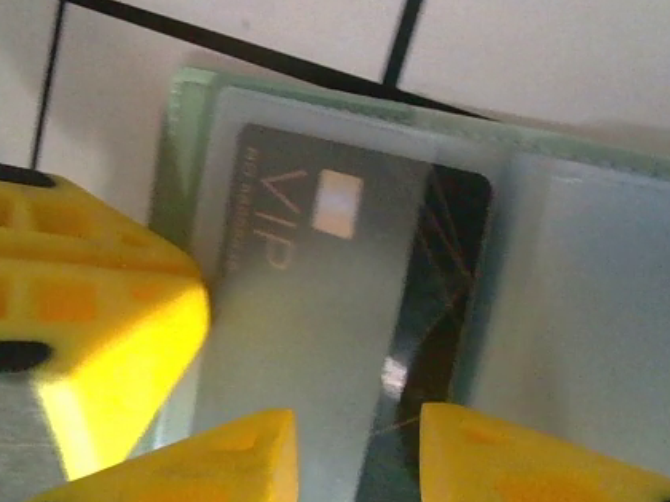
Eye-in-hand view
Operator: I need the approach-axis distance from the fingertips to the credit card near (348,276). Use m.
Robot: ~0.024 m
